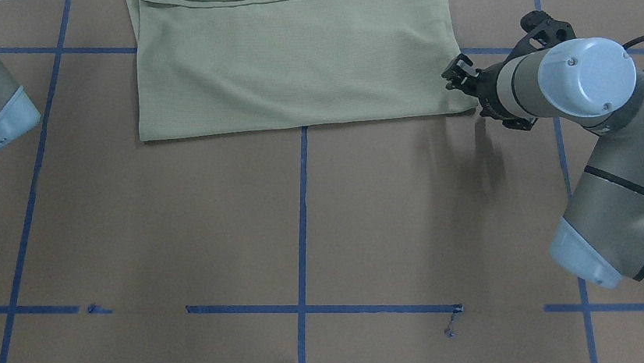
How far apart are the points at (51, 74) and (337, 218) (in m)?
0.515
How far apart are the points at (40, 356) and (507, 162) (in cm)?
71.7
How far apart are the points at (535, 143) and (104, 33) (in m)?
0.716
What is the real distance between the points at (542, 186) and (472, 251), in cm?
15.0
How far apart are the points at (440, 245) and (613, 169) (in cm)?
29.5
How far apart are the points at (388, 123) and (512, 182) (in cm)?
20.6
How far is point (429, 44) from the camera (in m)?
0.880
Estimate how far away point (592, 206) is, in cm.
56.5
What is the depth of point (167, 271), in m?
0.772
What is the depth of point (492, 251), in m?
0.789
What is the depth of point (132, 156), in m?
0.830
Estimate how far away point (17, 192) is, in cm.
81.4
